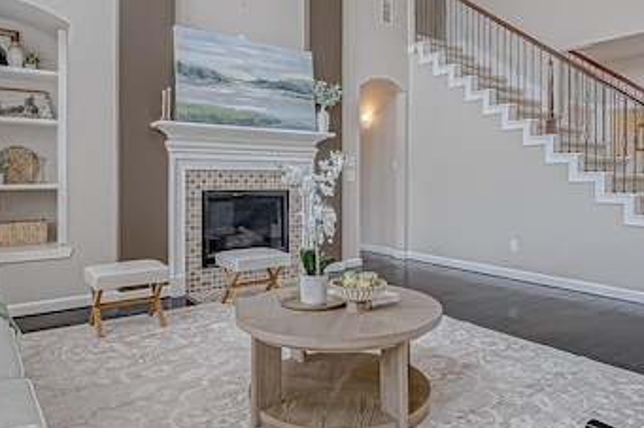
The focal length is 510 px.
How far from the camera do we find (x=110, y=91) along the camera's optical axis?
4.62 metres

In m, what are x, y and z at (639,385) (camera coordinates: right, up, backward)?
(1.77, -0.94, -2.84)

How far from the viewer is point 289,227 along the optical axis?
5675 mm

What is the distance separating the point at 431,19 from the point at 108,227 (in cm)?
536

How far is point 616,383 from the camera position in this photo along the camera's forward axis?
288cm

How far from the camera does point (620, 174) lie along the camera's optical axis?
5.37 metres

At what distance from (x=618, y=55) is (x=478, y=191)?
9.02ft

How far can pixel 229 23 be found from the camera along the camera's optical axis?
17.4 ft

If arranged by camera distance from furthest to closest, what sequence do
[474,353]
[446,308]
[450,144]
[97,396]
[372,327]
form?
1. [450,144]
2. [446,308]
3. [474,353]
4. [97,396]
5. [372,327]

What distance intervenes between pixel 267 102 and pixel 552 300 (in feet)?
11.3

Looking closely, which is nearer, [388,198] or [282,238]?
[282,238]

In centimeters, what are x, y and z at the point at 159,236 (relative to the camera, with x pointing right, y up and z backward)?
(-153, -20, -493)

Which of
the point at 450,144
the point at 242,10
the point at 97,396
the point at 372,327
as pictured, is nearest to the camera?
the point at 372,327

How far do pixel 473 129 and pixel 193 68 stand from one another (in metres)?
3.32

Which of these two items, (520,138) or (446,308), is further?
(520,138)

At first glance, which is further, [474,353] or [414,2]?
[414,2]

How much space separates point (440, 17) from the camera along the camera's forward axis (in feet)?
24.5

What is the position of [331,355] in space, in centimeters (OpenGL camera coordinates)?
(6, -81, -305)

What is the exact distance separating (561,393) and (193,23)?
4510 millimetres

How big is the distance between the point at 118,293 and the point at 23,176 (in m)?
1.35

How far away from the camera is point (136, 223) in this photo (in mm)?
4812

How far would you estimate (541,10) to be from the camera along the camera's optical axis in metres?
6.43

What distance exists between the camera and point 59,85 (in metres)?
4.53
